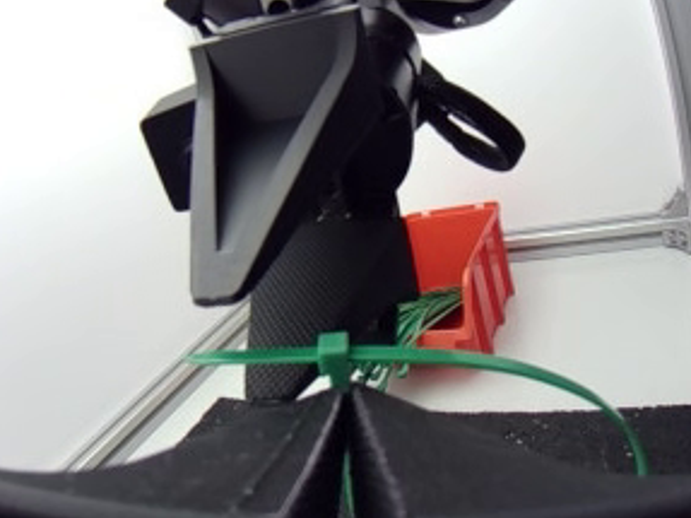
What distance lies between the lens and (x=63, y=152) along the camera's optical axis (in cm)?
65.9

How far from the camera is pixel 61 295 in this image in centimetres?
64.2

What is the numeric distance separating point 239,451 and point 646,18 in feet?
2.510

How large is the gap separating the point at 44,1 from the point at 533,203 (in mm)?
786

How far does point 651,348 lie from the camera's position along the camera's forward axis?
518 mm

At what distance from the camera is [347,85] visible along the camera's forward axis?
0.125 meters

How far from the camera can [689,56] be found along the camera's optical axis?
566 millimetres

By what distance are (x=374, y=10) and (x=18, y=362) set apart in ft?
1.936

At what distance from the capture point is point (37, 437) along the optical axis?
57.9 centimetres

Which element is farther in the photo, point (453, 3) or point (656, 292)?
point (656, 292)

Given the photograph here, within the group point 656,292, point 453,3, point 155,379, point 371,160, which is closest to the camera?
point 371,160

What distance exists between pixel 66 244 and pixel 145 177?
0.589 feet

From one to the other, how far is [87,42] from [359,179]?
71.6 cm

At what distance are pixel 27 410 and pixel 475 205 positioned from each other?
2.113 feet

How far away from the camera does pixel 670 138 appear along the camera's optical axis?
661 mm

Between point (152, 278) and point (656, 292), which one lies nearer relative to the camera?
point (656, 292)

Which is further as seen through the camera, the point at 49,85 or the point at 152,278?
the point at 152,278

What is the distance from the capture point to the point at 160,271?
0.792 metres

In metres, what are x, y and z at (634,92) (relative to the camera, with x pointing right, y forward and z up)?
(0.401, 0.658, 0.229)

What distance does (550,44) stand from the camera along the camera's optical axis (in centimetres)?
68.0

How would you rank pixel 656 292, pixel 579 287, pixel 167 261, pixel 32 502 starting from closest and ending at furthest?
pixel 32 502 < pixel 656 292 < pixel 579 287 < pixel 167 261

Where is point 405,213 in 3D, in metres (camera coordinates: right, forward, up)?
(0.100, 0.902, 0.076)

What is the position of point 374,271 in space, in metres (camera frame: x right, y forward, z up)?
(0.008, 0.158, -0.003)
